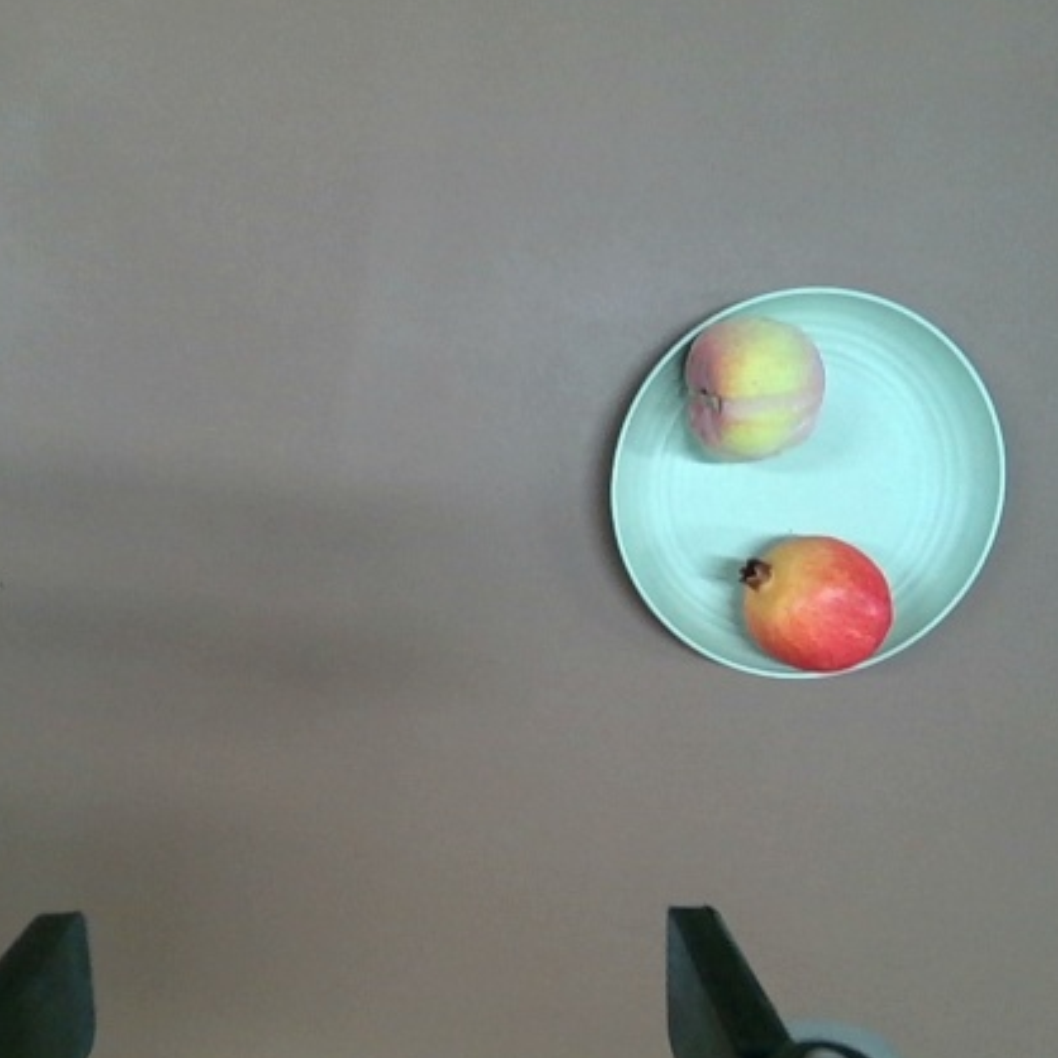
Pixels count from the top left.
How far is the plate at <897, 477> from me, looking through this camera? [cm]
57.8

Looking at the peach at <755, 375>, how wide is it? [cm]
6.9

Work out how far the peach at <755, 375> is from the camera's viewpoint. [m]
0.504

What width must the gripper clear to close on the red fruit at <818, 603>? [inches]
3.0

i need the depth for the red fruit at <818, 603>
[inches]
20.7

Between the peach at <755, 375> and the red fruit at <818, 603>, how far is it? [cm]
12.7

